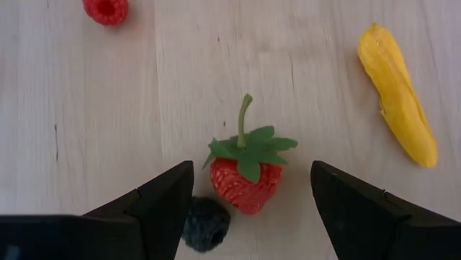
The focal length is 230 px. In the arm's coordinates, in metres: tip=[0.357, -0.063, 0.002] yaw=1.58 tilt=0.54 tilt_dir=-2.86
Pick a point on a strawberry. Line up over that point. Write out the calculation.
Strawberry: pixel (245, 177)
Spot straight below the gripper: (254, 173)
Error right in the image: about -0.003 m
Error up in the image: about -0.001 m
Image right, in the arm's axes = (cos(yaw), sin(yaw)) = (cos(1.58), sin(1.58)) = (-0.009, 1.000)
Image up, in the arm's axes = (-sin(yaw), cos(yaw)) = (-1.000, -0.009)
Move = error right * image right + error up * image up = -0.003 * (-0.009, 1.000) + (-0.001) * (-1.000, -0.009) = (0.001, -0.003) m
Target = tip + move = (0.357, -0.063) + (0.001, -0.003) = (0.358, -0.066) m
Distance to move = sqrt(0.001^2 + (-0.003)^2) = 0.003 m
Already lined up (within 0.02 m)? 0.003 < 0.02, so yes
